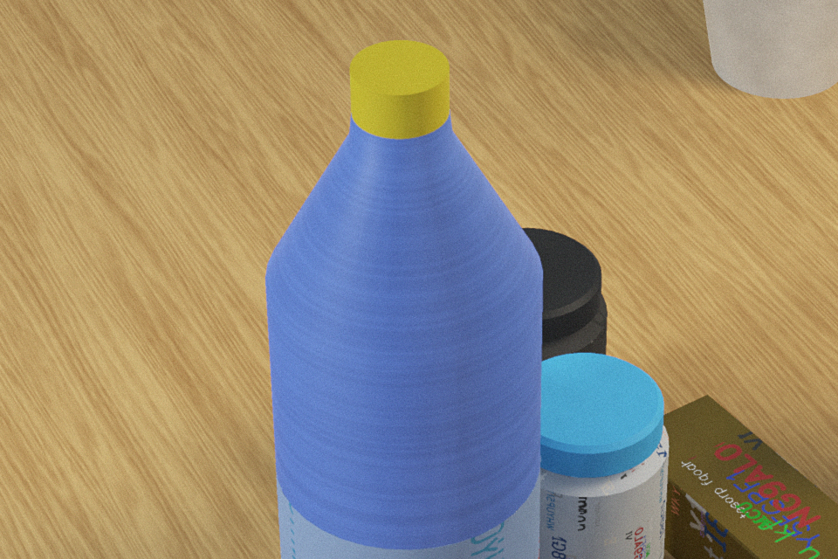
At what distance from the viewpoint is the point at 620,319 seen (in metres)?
1.298

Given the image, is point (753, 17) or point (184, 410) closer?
point (184, 410)

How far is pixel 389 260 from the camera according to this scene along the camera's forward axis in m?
0.903

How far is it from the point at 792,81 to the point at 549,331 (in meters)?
0.344

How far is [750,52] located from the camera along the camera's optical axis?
4.644 feet

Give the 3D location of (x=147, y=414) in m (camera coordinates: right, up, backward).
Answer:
(-0.114, -0.057, -1.251)

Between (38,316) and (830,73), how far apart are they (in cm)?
40.2

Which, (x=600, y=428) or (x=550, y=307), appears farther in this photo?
(x=550, y=307)

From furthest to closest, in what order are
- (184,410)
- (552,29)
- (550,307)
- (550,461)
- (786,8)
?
(552,29), (786,8), (184,410), (550,307), (550,461)

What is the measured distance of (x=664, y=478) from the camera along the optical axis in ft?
3.505

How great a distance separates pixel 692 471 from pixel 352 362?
0.931ft

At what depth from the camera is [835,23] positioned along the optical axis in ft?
4.604

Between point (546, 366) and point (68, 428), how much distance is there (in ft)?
0.852

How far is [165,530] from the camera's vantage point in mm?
1194

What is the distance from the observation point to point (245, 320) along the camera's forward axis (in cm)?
130.1

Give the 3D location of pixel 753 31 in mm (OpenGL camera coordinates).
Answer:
(158, 117, -1404)

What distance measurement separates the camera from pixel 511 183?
1.379 m
